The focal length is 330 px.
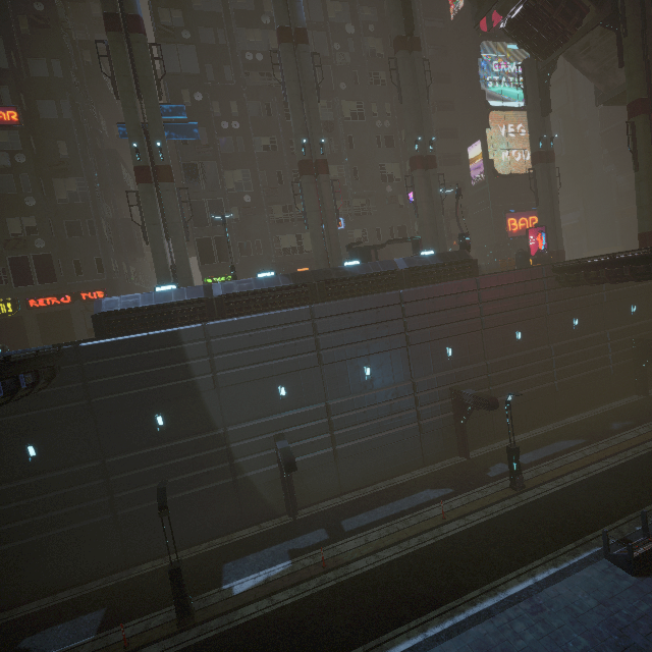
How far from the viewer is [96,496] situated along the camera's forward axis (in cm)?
1639

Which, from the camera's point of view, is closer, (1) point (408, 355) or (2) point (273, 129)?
(1) point (408, 355)

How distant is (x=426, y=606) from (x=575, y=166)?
6878 cm

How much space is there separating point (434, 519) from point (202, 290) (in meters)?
17.5

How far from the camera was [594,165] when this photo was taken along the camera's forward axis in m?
53.2

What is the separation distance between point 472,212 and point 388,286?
23.6 m

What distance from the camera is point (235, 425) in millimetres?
18547

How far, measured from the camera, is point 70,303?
25359mm

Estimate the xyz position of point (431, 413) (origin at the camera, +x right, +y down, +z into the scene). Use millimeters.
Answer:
(7065, 5836, 21844)

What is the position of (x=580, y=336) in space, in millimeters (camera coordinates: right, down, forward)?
(20333, 856, 26078)

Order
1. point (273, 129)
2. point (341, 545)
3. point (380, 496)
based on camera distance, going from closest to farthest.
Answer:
1. point (341, 545)
2. point (380, 496)
3. point (273, 129)

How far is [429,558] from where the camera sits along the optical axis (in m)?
14.6

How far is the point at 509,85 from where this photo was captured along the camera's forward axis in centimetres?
3519

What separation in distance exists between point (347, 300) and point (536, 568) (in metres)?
15.1

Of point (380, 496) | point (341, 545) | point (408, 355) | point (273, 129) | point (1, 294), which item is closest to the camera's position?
point (341, 545)

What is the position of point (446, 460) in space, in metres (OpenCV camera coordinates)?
(8.23, 9.21, 22.23)

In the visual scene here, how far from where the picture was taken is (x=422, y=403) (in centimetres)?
2162

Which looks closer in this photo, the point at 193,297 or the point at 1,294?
the point at 193,297

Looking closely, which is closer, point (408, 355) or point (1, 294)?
point (408, 355)

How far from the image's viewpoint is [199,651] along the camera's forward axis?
1215 cm

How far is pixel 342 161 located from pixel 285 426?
25182mm

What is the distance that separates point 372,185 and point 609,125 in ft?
140

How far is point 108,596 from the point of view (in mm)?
15406
